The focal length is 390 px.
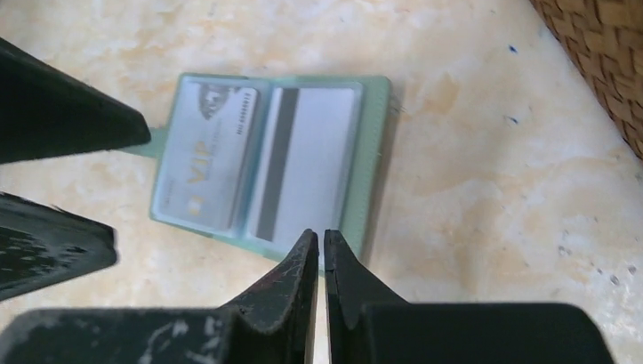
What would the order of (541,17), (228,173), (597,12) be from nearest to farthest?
(597,12)
(541,17)
(228,173)

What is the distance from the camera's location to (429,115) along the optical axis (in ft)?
0.629

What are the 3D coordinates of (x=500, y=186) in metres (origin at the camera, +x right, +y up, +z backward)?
(0.082, -0.002, -0.173)

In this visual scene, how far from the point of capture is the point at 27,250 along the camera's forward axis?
0.315 ft

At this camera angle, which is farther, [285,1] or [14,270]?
[285,1]

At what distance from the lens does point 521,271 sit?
0.165 meters

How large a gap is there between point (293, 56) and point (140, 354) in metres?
0.221

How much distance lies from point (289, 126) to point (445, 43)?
9.2 cm

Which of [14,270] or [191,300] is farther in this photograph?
[191,300]

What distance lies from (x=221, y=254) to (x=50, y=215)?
148 mm

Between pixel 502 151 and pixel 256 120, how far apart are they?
5.20 inches

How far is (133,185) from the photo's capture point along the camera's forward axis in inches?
11.12

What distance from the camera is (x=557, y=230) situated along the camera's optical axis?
0.526 ft

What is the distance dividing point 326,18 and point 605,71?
14.7 centimetres

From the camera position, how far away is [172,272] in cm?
25.6

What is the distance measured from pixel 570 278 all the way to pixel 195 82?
9.09 inches

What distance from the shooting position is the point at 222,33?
10.32 inches

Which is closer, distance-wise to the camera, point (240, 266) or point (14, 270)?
point (14, 270)

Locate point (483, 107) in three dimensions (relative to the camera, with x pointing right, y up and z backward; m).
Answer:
(0.077, 0.036, -0.180)

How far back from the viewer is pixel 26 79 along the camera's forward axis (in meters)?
0.134

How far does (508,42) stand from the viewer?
7.04 inches

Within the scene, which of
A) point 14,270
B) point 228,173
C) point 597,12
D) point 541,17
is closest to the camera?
point 14,270

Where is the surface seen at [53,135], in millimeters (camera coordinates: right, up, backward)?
(-101, 18, -148)
